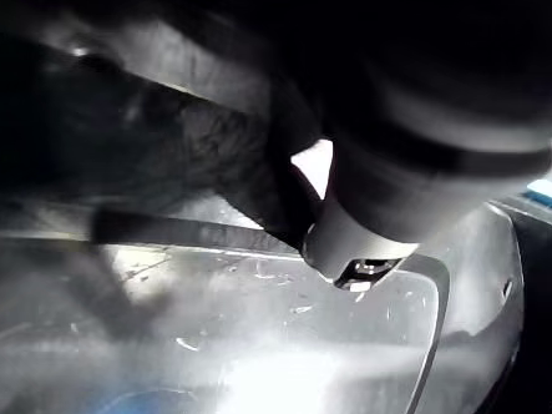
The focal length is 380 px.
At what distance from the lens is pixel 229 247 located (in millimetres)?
125

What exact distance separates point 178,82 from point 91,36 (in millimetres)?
24

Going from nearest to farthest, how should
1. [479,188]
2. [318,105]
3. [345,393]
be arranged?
[479,188], [318,105], [345,393]

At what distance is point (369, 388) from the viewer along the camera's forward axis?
0.603 feet

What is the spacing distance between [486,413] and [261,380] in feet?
0.708

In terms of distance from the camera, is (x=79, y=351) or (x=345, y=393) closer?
(x=79, y=351)

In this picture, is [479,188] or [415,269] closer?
[479,188]

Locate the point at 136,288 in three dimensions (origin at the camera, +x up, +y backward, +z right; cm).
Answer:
(-2.6, -12.6, -4.4)

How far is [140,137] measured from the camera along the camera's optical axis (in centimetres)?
11.7

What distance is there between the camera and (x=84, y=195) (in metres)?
0.125

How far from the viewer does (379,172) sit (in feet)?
0.264

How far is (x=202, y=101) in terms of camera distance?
0.399 feet

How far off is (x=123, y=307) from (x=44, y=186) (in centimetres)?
4.2

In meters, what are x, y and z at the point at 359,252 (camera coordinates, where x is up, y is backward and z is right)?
(-0.012, -0.097, 0.022)

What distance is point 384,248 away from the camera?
9.3cm

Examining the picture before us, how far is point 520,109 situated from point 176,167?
0.095 m

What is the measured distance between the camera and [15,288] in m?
0.112

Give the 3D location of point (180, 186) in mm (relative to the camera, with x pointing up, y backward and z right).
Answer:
(6, -120, -29)

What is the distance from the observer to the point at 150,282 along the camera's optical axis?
0.127m

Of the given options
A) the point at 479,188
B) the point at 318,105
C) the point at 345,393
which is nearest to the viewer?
the point at 479,188

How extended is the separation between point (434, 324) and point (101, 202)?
6.72 inches

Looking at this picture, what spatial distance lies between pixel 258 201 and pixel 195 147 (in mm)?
25
